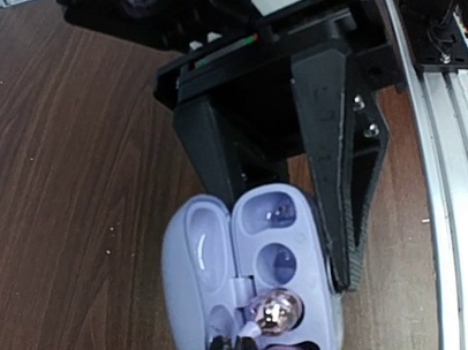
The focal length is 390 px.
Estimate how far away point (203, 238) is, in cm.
11.5
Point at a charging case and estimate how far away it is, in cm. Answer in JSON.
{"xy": [225, 257], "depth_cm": 11.8}
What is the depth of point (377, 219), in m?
0.297
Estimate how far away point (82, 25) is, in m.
0.092
